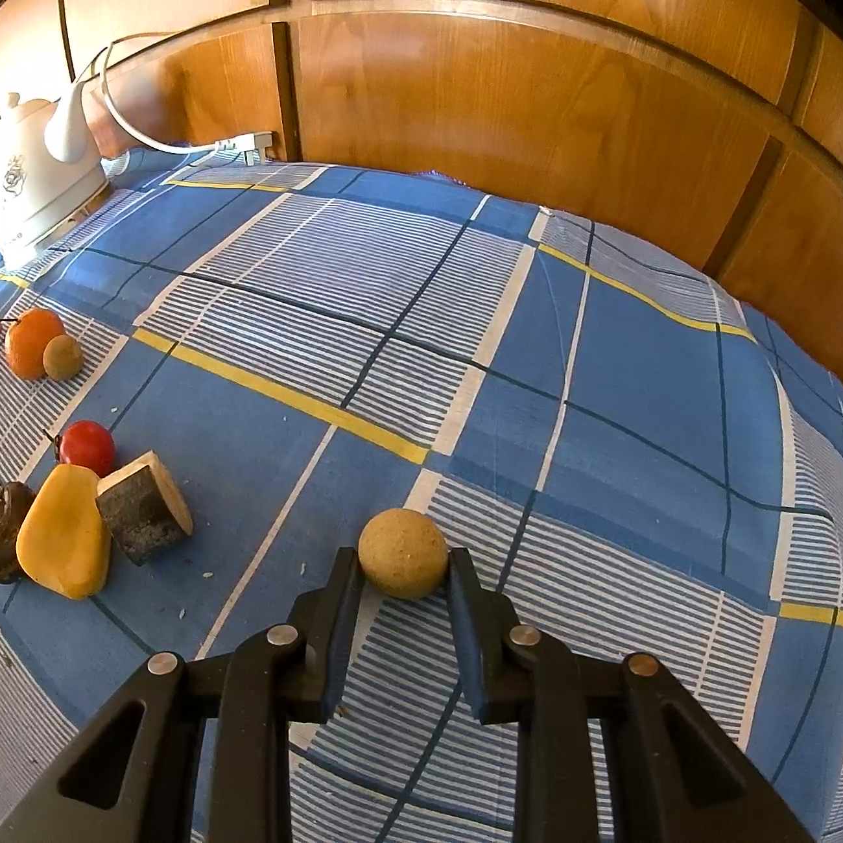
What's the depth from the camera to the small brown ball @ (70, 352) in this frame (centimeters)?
approx. 14.7cm
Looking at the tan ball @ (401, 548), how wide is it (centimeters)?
approx. 2.7cm
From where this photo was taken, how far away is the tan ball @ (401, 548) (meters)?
approx. 0.108m
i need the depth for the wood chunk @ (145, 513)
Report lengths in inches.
approx. 4.0in
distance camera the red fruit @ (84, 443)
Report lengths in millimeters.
approx. 120mm
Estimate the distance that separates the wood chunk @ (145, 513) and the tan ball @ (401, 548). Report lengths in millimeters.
approx. 79mm
